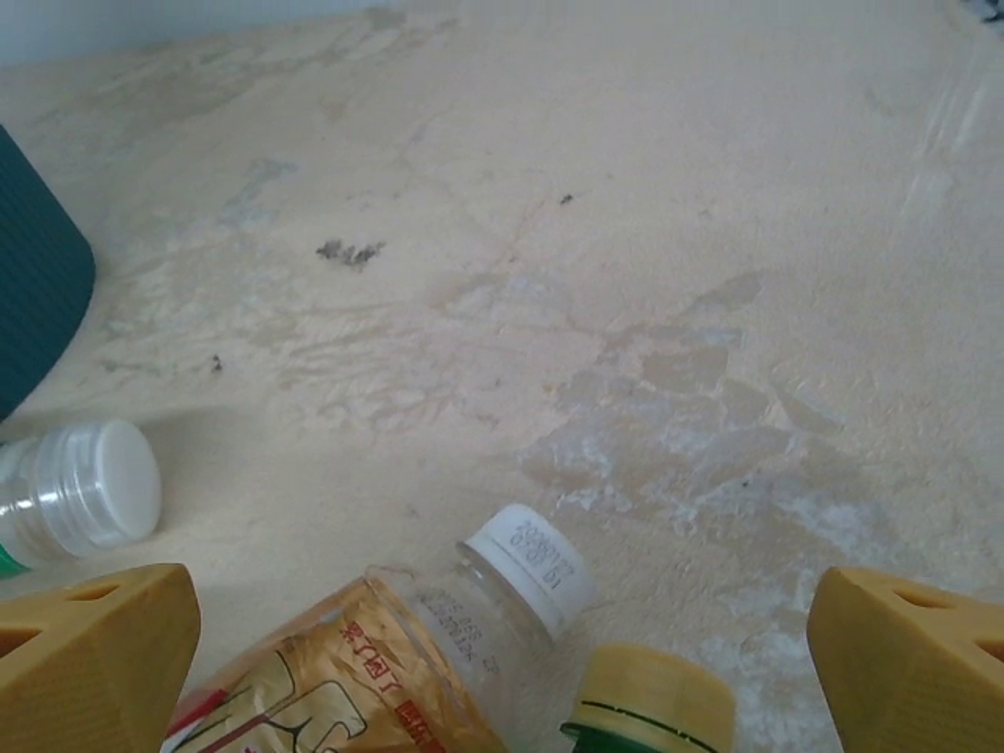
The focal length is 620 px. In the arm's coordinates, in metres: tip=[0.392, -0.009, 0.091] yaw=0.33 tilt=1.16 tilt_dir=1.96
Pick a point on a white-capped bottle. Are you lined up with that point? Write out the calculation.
White-capped bottle: at (527, 573)
Where the gripper would land if it went straight down: (530, 670)
Offset right in the image ≈ 0.001 m
Offset up in the image ≈ 0.018 m
Image right, in the arm's axes = (cos(yaw), sin(yaw)) = (cos(0.33), sin(0.33)) = (0.946, 0.324)
Image up, in the arm's axes = (-sin(yaw), cos(yaw)) = (-0.324, 0.946)
Move = offset right × image right + offset up × image up = 0.001 × (0.946, 0.324) + 0.018 × (-0.324, 0.946) = (-0.005, 0.017) m
Goal = tip + move = (0.392, -0.009) + (-0.005, 0.017) = (0.387, 0.008) m
Distance to move = √((-0.005)² + 0.017²) = 0.018 m
Lined up (within 0.02 m)? 0.018 < 0.02, so yes
